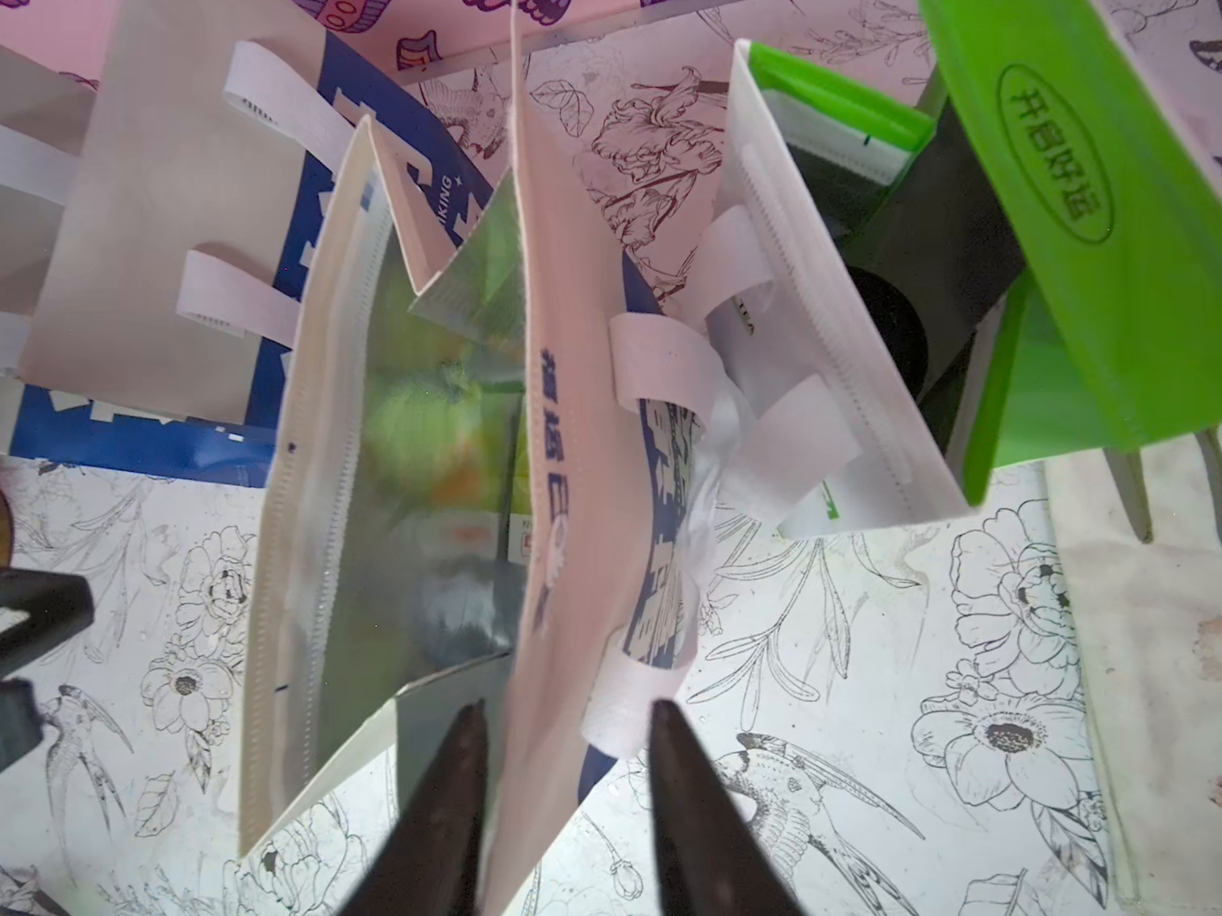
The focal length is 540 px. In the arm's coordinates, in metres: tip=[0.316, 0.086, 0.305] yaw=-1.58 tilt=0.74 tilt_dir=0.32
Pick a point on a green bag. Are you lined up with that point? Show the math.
Green bag: at (1114, 244)
Spot straight below the gripper: (694, 608)
Gap right in the image: about 0.104 m
Gap up in the image: about 0.085 m
Image right, in the arm's axes = (cos(yaw), sin(yaw)) = (cos(-1.58), sin(-1.58)) = (-0.009, -1.000)
Image up, in the arm's axes = (-sin(yaw), cos(yaw)) = (1.000, -0.009)
Move = gap right * image right + gap up * image up = 0.104 * (-0.009, -1.000) + 0.085 * (1.000, -0.009) = (0.084, -0.105) m
Goal = tip + move = (0.316, 0.086) + (0.084, -0.105) = (0.400, -0.019) m
Length of the move = sqrt(0.084^2 + (-0.105)^2) = 0.134 m
Lined up (within 0.02 m)? 0.134 >= 0.02, so no
